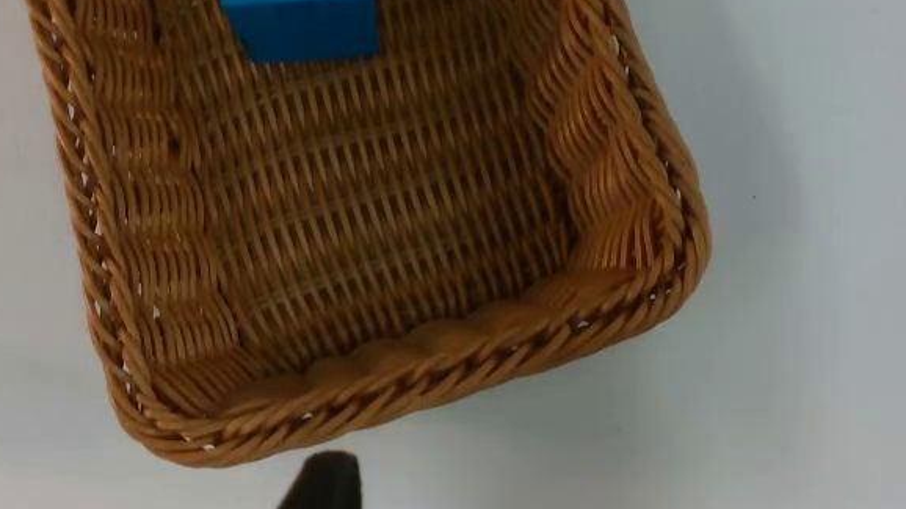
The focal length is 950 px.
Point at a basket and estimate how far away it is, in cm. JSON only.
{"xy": [329, 249], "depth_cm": 35.4}
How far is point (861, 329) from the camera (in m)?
0.350
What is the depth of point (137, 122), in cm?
34.1
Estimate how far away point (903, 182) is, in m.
0.360
